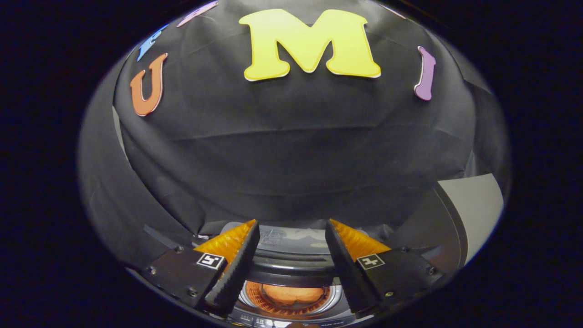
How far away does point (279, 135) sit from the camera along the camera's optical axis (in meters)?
0.34

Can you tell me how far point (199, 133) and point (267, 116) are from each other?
21.4cm

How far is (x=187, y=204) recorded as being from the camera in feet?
1.92

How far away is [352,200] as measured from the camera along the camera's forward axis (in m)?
0.47

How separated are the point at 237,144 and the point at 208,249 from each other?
0.33 m

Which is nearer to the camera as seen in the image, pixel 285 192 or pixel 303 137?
pixel 303 137

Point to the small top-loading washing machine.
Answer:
(291, 268)

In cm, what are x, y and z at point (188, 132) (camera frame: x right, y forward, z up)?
(-32.0, 33.9, 11.6)

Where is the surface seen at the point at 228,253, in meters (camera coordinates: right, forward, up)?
(-0.049, 0.080, -0.074)

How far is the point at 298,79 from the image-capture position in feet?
0.82

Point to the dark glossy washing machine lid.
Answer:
(286, 241)

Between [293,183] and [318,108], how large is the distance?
0.25 meters

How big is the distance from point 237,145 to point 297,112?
0.18 meters

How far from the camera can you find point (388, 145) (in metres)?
0.35

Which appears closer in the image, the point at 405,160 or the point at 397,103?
the point at 397,103

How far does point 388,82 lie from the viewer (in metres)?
0.23

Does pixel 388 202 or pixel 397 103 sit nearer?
pixel 397 103

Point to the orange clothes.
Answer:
(291,294)

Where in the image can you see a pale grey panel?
(473,209)

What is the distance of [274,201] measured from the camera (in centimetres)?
48.2

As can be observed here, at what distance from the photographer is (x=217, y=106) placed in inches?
11.46
